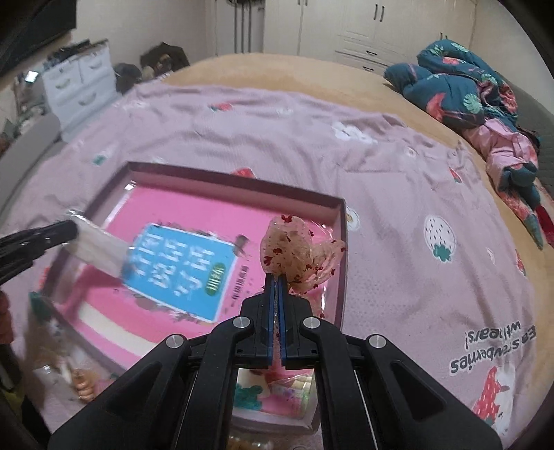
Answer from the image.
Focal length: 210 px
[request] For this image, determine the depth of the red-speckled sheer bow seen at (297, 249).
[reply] roughly 13.3 centimetres
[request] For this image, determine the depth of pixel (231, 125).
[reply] roughly 34.9 centimetres
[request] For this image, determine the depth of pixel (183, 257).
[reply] roughly 20.3 centimetres
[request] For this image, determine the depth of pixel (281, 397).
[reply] roughly 13.5 centimetres
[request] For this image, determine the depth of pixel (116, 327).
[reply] roughly 15.0 centimetres
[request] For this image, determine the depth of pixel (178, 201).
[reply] roughly 25.1 centimetres
